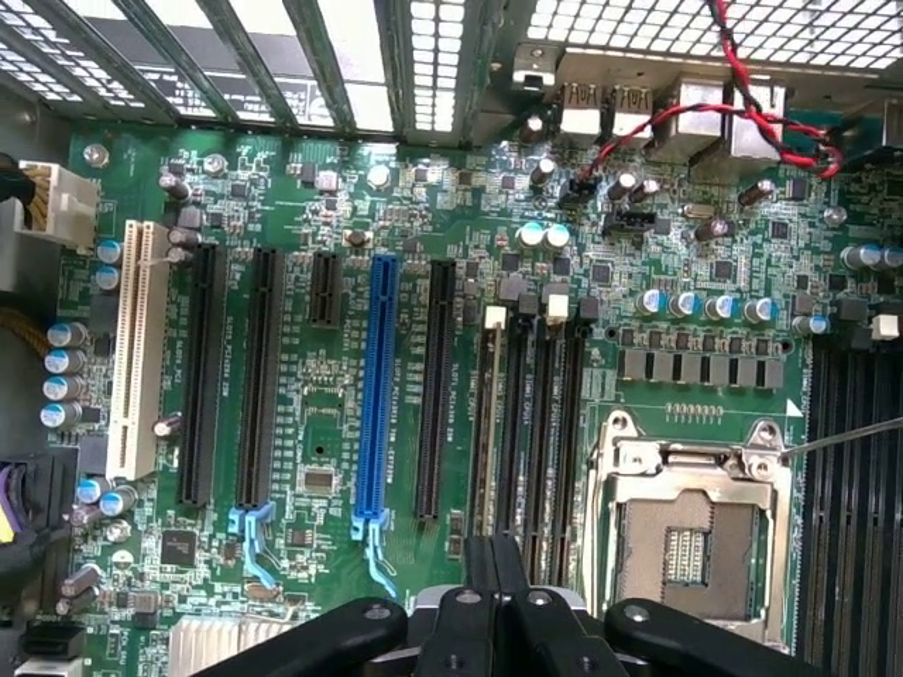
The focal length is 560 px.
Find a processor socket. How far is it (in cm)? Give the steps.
Location: (692, 536)
Edge pixels: (584, 521), (787, 533)
Apparent size = √((787 - 584)² + (533 - 521)²) = 203 px
Actual size ≈ 7.8 cm
Depth = focal length · actual size / apparent size = 560 · 7.8 / 203 = 21.5 cm
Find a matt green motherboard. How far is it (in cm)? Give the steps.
Location: (359, 356)
Edge pixels: (53, 399), (804, 432)
Apparent size = √((804 - 53)² + (432 - 399)²) = 752 px
Actual size ≈ 27.0 cm
Depth = focal length · actual size / apparent size = 560 · 27.0 / 752 = 20.1 cm
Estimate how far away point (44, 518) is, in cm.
18.0
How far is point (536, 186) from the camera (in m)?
0.205
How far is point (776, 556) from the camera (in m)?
0.205
